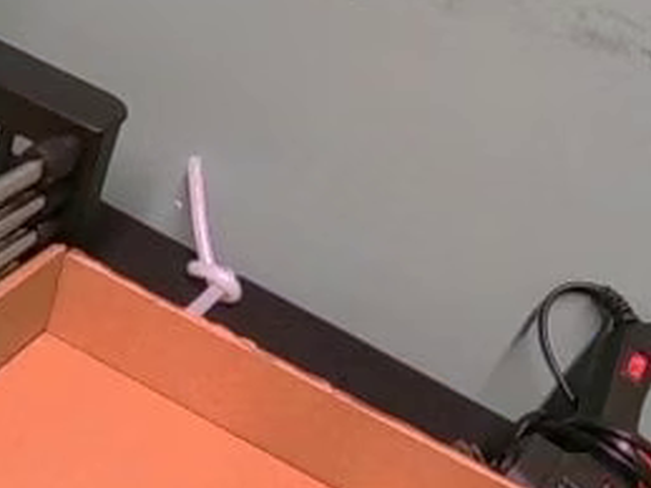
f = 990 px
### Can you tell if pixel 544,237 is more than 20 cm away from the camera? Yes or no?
Yes.

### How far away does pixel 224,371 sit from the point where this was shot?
Roughly 36.2 cm.

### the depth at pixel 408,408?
Roughly 42.5 cm.

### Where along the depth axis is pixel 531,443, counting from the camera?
Roughly 36.7 cm.

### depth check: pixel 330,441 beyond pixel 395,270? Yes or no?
No.

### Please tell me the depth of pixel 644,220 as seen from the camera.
Roughly 39.9 cm.

